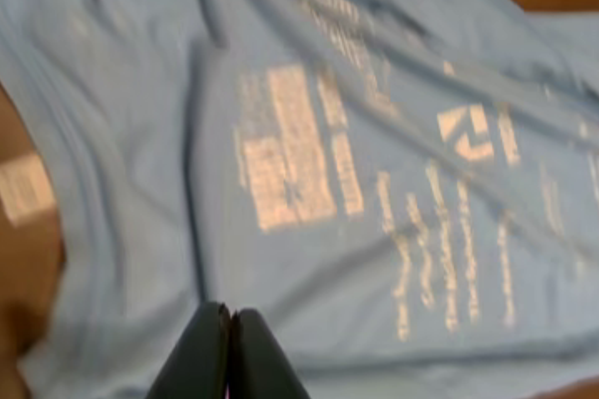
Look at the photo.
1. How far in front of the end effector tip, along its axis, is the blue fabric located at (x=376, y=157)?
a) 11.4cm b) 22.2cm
b) 22.2cm
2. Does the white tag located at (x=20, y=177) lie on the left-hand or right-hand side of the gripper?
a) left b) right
a) left
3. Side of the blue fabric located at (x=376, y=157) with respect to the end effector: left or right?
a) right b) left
a) right
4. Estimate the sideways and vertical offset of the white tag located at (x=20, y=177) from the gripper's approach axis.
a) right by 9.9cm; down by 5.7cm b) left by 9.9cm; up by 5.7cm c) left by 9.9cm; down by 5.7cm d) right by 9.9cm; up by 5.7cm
c) left by 9.9cm; down by 5.7cm
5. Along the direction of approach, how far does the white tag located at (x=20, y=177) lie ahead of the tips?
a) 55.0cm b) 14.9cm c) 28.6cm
b) 14.9cm
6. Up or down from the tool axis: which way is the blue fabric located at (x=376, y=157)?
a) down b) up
a) down
